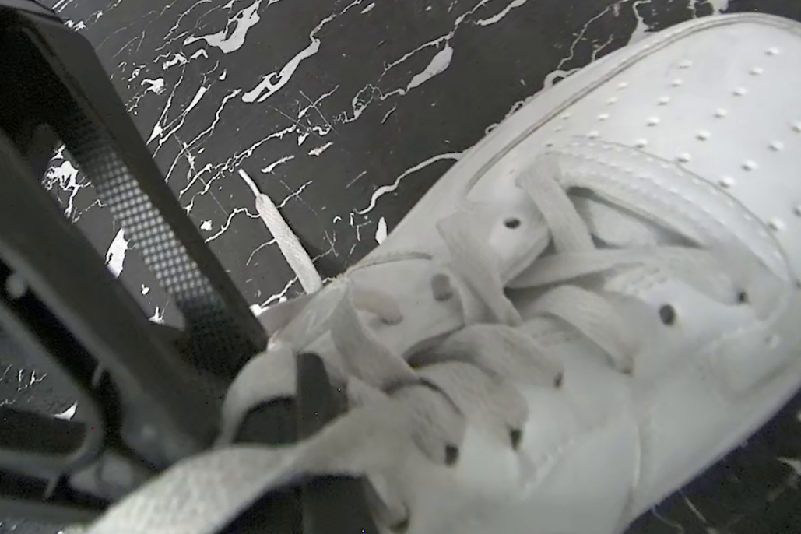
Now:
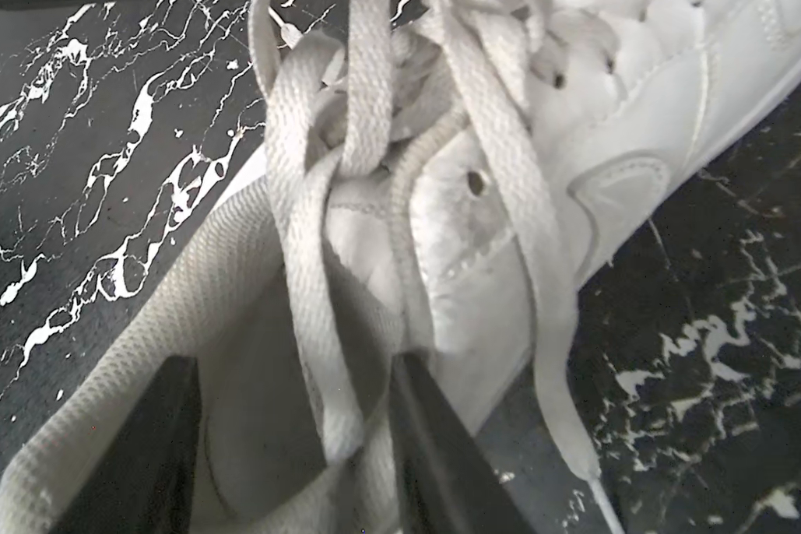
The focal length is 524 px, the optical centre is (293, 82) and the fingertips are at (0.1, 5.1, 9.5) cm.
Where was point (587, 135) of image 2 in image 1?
[482, 523]
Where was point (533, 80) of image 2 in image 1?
[416, 460]
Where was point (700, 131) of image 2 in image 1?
[641, 490]
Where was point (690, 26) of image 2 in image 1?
[614, 396]
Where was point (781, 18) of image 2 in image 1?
[730, 380]
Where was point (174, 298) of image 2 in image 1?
out of view
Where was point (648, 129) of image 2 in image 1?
[566, 506]
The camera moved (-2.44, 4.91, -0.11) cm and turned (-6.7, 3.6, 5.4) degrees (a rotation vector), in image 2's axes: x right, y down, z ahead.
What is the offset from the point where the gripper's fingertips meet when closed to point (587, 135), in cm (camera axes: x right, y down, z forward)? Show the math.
Same point in image 1: (482, 523)
Lens distortion: small
Without the rotation = (482, 523) rotated by (6.7, -3.6, -5.4) degrees = (466, 404)
Shift in y = 404 - 135 = 269 px
Pixels from centre = 404 - 82 = 322 px
Depth = (focal length · move down - pixels from centre · move ahead) / shift = (524 · 4.91 - 322 · (-0.11)) / 269 = (2572.84 - (-35.42)) / 269 = 2608.26 / 269 = 9.7 cm
Right of the camera = (x - centre x) · depth / focal length = (587 - 293) · 9.7 / 524 = 5.4 cm
Down from the camera = (y - centre y) · depth / focal length = (135 - 82) · 9.7 / 524 = 1.0 cm
From the fingertips = (right, down, depth) - fingertips = (5.4, 1.0, 9.7) - (0.1, 5.1, 9.5) = (5.3, -4.1, 0.2) cm
Would the fingertips close on that exact spot? no
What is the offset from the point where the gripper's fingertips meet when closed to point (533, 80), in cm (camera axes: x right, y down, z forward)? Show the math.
Same point in image 1: (416, 460)
Lens distortion: small
Without the rotation = (416, 460) rotated by (6.7, -3.6, -5.4) degrees = (404, 359)
Shift in y = 359 - 80 = 279 px
Pixels from centre = 359 - 82 = 277 px
Depth = (focal length · move down - pixels from centre · move ahead) / shift = (524 · 4.91 - 277 · (-0.11)) / 279 = (2572.84 - (-30.47)) / 279 = 2603.31 / 279 = 9.3 cm
Right of the camera = (x - centre x) · depth / focal length = (533 - 293) · 9.3 / 524 = 4.3 cm
Down from the camera = (y - centre y) · depth / focal length = (80 - 82) · 9.3 / 524 = 0.0 cm
From the fingertips = (right, down, depth) - fingertips = (4.3, 0.0, 9.3) - (0.1, 5.1, 9.5) = (4.2, -5.1, -0.2) cm
Would the fingertips close on that exact spot? no
